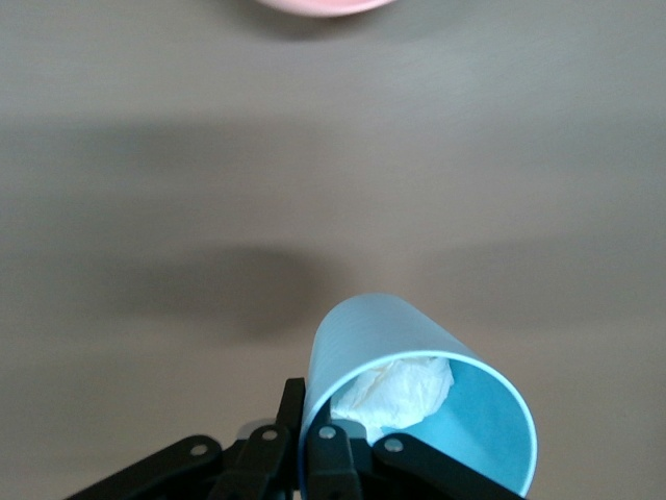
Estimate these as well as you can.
Question: How far is it from the spot at (479, 80) over to the paler blue cup located at (390, 329)?
Answer: 0.178 m

Question: what is distance of the spot at (564, 159) to the camera
Answer: 0.263 m

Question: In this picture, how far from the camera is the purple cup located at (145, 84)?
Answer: I can't find the purple cup in this picture.

Question: Is the spot at (596, 359) in excess of 0.46 m from the lens?
Answer: no

